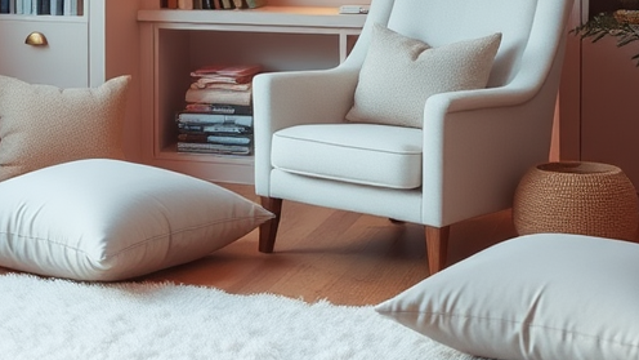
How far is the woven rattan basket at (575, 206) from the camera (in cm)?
422.3
